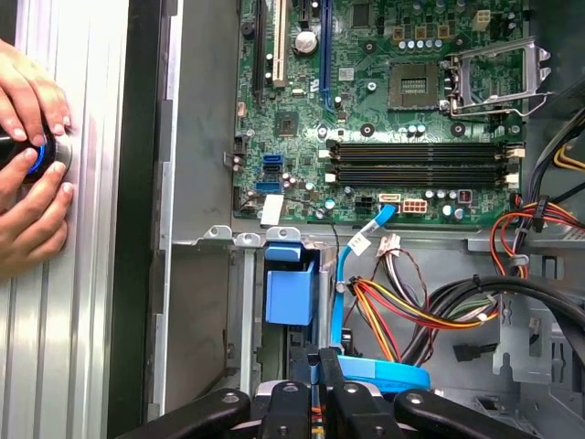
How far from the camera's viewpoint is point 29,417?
1.238 feet

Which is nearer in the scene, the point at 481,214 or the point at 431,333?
the point at 431,333

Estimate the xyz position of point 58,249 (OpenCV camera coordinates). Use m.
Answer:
(-0.243, 0.026, 0.371)

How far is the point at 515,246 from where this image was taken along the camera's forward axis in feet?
0.91

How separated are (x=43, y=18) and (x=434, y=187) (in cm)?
45.2

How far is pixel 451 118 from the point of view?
0.993ft

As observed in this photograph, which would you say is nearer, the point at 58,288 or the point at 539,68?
the point at 539,68

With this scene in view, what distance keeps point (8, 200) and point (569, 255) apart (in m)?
0.46

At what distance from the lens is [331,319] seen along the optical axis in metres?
0.24

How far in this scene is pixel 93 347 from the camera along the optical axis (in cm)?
37.0

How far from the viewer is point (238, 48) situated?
33.9 centimetres

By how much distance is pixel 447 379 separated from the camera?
30.8 cm

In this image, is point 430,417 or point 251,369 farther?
point 251,369

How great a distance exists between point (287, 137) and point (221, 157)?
0.06 metres

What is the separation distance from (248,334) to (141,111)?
12.4 cm

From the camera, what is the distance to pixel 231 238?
0.603 feet

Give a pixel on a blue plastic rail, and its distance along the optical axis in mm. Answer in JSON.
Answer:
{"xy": [290, 294], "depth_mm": 178}

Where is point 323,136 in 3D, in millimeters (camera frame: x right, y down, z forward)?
(27, -77, 319)
